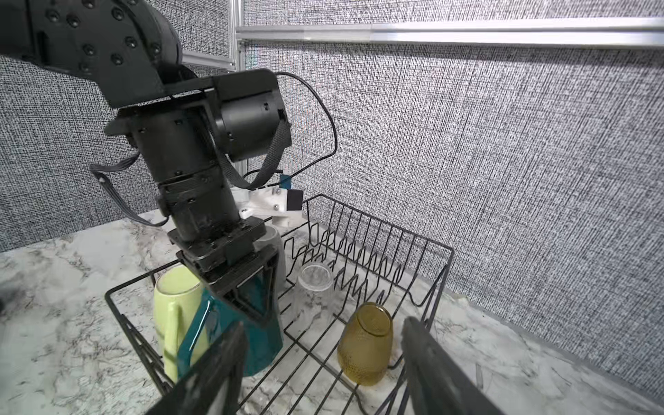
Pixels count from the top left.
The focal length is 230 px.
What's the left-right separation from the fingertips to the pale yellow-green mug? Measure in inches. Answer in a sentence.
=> The arm's lateral step to align the jaws with the pale yellow-green mug is 7.3 inches left.
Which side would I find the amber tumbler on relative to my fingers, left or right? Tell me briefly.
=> Measured against the claw, the amber tumbler lies right.
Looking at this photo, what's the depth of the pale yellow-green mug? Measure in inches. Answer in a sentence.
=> The distance between the lens and the pale yellow-green mug is 11.5 inches.
